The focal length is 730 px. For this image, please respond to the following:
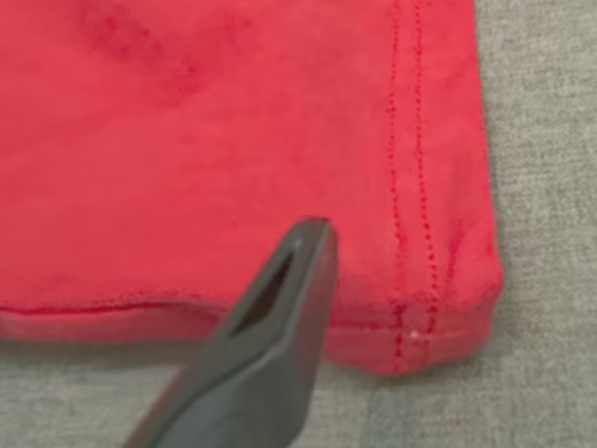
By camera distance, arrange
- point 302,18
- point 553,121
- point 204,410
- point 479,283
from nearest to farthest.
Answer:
point 204,410 < point 479,283 < point 553,121 < point 302,18

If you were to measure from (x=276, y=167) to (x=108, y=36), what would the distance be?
0.06 meters

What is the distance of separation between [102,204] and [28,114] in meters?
0.04

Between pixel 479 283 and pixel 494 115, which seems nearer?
pixel 479 283

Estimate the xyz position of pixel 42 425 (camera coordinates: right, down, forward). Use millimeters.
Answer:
(-45, 36, 146)

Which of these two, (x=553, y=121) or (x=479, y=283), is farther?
(x=553, y=121)

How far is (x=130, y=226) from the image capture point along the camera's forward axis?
0.15 metres

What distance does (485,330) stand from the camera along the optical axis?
0.12 meters

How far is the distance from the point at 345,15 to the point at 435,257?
6.9 cm

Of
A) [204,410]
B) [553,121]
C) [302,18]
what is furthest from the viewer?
[302,18]

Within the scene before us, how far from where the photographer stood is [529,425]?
112 mm

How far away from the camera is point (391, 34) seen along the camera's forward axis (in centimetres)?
15.9

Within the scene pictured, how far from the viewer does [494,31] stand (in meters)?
0.16

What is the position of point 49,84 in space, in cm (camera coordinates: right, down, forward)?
(-5.6, -3.2, 18.0)

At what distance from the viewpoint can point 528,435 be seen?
11.2cm

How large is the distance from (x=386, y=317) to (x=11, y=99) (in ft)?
0.36

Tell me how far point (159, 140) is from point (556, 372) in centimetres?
9.5

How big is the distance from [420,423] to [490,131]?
2.31 inches

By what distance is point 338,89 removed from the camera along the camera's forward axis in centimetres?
15.0

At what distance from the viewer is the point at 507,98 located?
0.14 metres

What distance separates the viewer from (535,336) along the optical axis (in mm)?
119

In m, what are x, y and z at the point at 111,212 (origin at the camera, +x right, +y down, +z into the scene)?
(-0.036, -0.002, 0.156)
